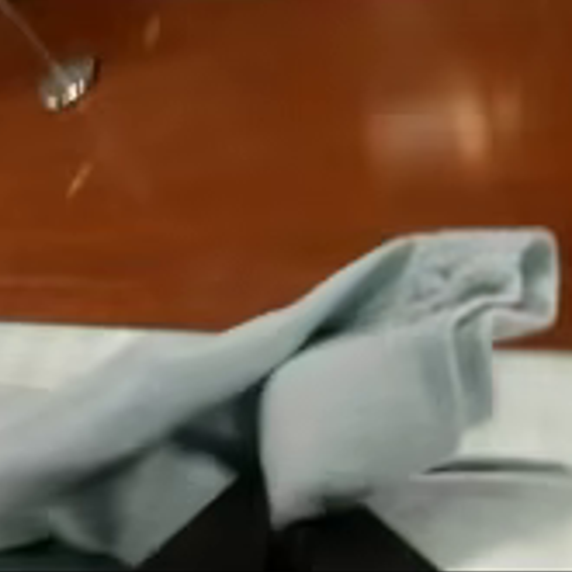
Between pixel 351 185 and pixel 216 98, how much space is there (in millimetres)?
151

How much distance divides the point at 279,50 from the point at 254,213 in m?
0.148

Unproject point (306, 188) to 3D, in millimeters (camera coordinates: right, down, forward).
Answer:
(12, -58, 479)

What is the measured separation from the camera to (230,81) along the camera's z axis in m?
0.570

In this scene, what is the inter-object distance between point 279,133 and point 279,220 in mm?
74

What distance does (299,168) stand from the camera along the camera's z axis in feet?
1.613

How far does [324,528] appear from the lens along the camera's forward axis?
14.8 centimetres

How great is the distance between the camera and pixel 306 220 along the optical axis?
0.464 meters

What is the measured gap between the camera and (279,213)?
1.565ft

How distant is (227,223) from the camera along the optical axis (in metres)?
0.489

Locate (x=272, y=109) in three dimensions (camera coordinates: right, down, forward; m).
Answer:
(-0.009, -0.118, 0.535)

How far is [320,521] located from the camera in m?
0.150

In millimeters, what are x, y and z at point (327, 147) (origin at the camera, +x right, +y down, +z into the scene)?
(25, -85, 493)

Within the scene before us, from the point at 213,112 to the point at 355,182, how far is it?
0.464ft

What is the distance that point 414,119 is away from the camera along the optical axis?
478 mm

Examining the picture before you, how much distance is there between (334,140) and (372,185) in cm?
5.0

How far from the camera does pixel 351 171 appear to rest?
473mm
